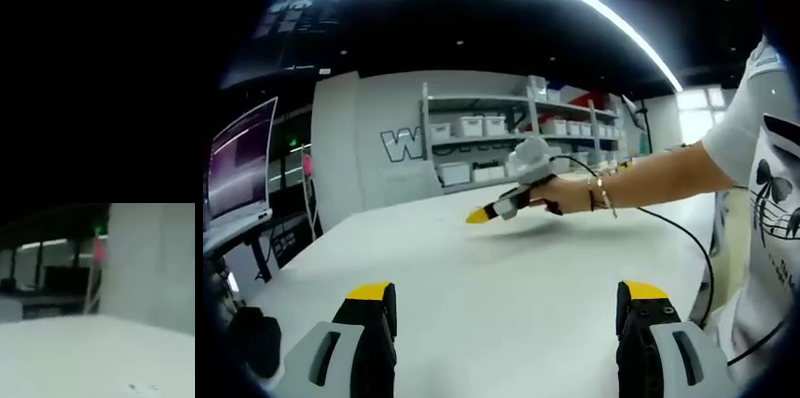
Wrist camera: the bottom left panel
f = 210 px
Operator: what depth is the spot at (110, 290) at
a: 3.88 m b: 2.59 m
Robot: b
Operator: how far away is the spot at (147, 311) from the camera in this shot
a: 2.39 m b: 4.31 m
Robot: a
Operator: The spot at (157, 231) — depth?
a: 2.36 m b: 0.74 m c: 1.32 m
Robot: a
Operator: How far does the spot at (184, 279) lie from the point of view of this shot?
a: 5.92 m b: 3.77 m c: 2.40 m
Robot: c
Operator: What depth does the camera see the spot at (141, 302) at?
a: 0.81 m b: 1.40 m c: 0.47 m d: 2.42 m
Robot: d
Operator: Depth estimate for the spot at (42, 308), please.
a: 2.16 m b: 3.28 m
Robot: a
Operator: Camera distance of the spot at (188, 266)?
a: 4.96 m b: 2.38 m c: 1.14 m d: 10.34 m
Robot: b
